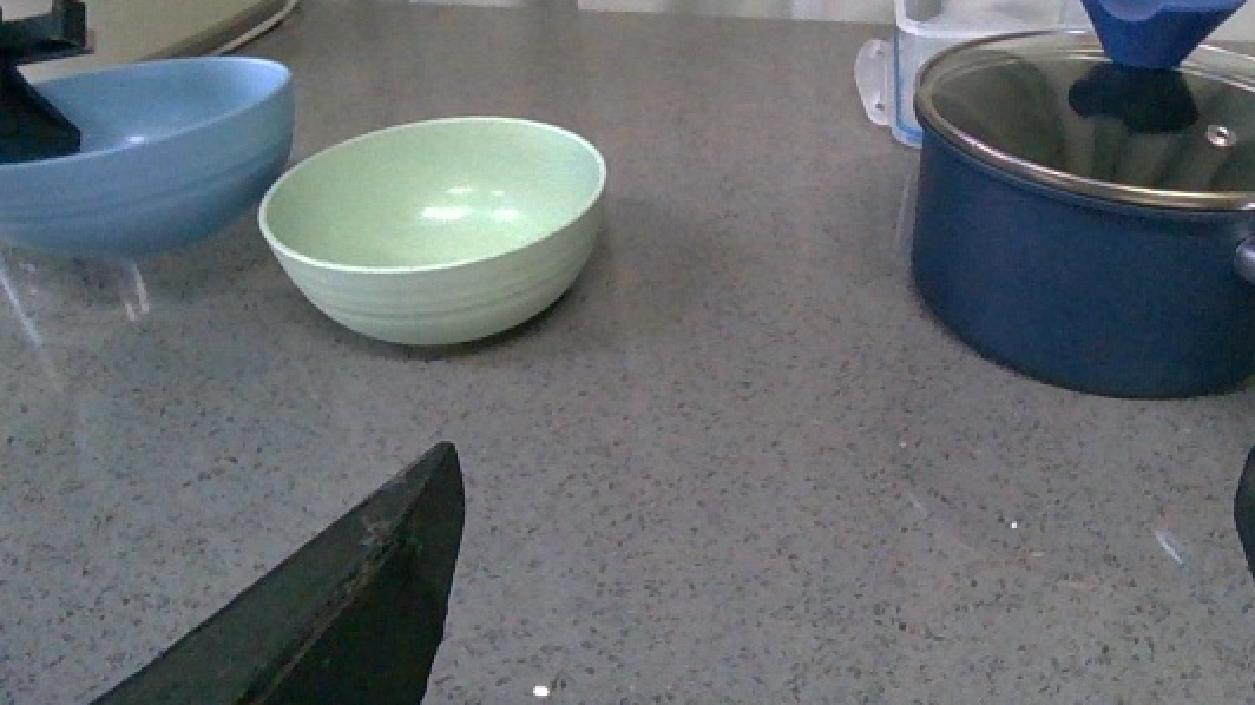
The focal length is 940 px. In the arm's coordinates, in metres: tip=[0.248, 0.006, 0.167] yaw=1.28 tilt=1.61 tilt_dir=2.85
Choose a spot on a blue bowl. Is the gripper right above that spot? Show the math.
Blue bowl: pixel (145, 149)
Going straight down, the gripper lands: below the picture
Offset right in the picture ≈ -0.237 m
Offset up in the picture ≈ 0.248 m
Picture right, in the arm's axes = (cos(yaw), sin(yaw)) = (cos(1.28), sin(1.28)) = (0.287, 0.958)
Picture up, in the arm's axes = (-sin(yaw), cos(yaw)) = (-0.958, 0.287)
Move = offset right × picture right + offset up × picture up = -0.237 × (0.287, 0.958) + 0.248 × (-0.958, 0.287) = (-0.306, -0.156) m
Target = tip + move = (0.248, 0.006) + (-0.306, -0.156) = (-0.058, -0.150) m
Distance to move = √((-0.306)² + (-0.156)²) = 0.343 m
Lined up (within 0.02 m)? 0.343 ≥ 0.02, so no
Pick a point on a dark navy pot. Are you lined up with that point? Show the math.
Dark navy pot: pixel (1131, 234)
Going straight down, the gripper lands: below the picture
Offset right in the picture ≈ 0.116 m
Offset up in the picture ≈ 0.204 m
Picture right, in the arm's axes = (cos(yaw), sin(yaw)) = (cos(1.28), sin(1.28)) = (0.287, 0.958)
Picture up, in the arm's axes = (-sin(yaw), cos(yaw)) = (-0.958, 0.287)
Move = offset right × picture right + offset up × picture up = 0.116 × (0.287, 0.958) + 0.204 × (-0.958, 0.287) = (-0.162, 0.170) m
Target = tip + move = (0.248, 0.006) + (-0.162, 0.170) = (0.086, 0.176) m
Distance to move = √((-0.162)² + 0.170²) = 0.235 m
Lined up (within 0.02 m)? 0.235 ≥ 0.02, so no
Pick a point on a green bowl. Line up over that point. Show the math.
Green bowl: pixel (435, 225)
Going straight down, the gripper lands: below the picture
Offset right in the picture ≈ -0.161 m
Offset up in the picture ≈ 0.318 m
Picture right, in the arm's axes = (cos(yaw), sin(yaw)) = (cos(1.28), sin(1.28)) = (0.287, 0.958)
Picture up, in the arm's axes = (-sin(yaw), cos(yaw)) = (-0.958, 0.287)
Move = offset right × picture right + offset up × picture up = -0.161 × (0.287, 0.958) + 0.318 × (-0.958, 0.287) = (-0.351, -0.063) m
Target = tip + move = (0.248, 0.006) + (-0.351, -0.063) = (-0.103, -0.057) m
Distance to move = √((-0.351)² + (-0.063)²) = 0.357 m
Already lined up (within 0.02 m)? 0.357 ≥ 0.02, so no
